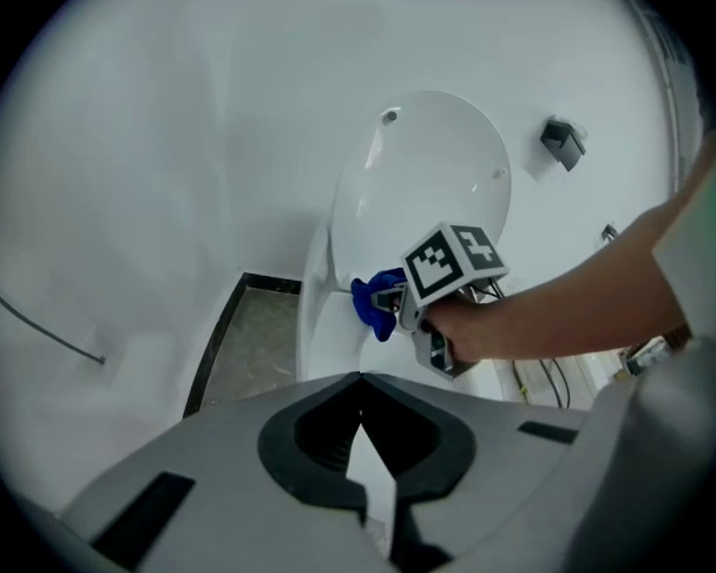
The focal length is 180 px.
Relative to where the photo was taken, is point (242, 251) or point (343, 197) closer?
point (343, 197)

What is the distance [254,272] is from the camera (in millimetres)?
732

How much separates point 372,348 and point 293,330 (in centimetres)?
39.1

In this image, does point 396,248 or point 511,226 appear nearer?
point 396,248

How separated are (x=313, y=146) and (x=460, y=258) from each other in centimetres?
53.7

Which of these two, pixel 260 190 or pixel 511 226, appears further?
pixel 511 226

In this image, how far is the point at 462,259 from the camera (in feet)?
0.464

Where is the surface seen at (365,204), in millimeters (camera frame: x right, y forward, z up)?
(12, 283, 138)

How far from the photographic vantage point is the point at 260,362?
56.2 cm

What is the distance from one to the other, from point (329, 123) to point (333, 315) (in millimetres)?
523

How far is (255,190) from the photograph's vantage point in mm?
506

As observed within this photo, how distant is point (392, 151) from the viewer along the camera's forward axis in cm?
24.4

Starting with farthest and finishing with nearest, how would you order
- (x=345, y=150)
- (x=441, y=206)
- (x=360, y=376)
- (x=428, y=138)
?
1. (x=345, y=150)
2. (x=441, y=206)
3. (x=428, y=138)
4. (x=360, y=376)

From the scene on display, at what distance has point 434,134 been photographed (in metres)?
0.235

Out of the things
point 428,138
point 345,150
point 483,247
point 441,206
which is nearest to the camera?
point 483,247

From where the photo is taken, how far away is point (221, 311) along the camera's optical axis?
22.16 inches

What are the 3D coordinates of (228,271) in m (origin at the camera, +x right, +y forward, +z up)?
(-0.525, 0.629, 0.060)

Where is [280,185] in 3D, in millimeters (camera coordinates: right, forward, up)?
(-253, 507, 328)

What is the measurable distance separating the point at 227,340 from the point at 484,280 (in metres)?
0.779

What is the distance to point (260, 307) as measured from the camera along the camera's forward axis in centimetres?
71.8

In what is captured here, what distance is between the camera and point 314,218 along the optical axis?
595 millimetres

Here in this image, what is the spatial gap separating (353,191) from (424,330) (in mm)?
232

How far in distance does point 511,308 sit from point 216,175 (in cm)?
74.9
